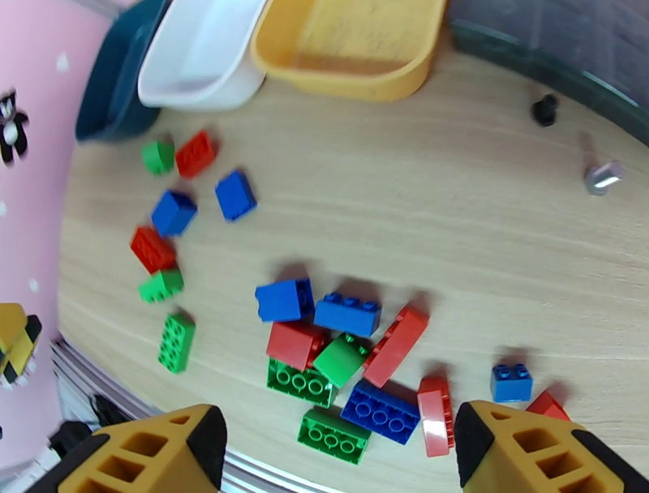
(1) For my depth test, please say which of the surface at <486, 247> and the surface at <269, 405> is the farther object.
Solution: The surface at <269, 405>.
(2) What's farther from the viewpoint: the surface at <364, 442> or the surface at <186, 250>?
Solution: The surface at <186, 250>.
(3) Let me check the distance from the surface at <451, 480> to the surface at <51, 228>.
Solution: About 30.3 inches.
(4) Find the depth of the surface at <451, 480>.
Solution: About 10.3 inches.
